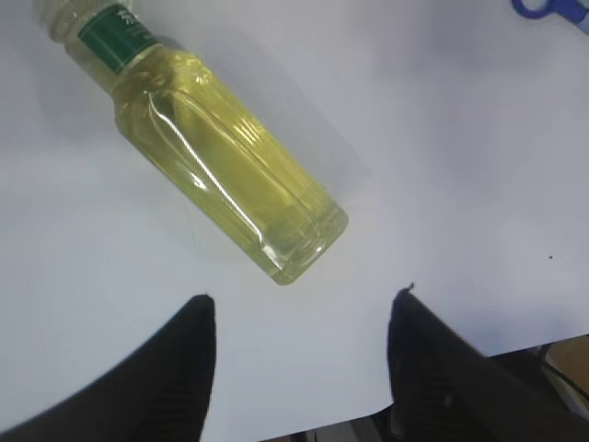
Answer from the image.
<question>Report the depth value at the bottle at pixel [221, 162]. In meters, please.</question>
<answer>around 0.248 meters</answer>
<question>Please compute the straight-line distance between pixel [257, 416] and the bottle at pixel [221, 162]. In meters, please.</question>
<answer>around 0.207 meters</answer>
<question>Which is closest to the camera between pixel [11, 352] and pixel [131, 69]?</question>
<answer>pixel [131, 69]</answer>
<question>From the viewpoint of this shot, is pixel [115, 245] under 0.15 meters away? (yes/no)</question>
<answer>no</answer>
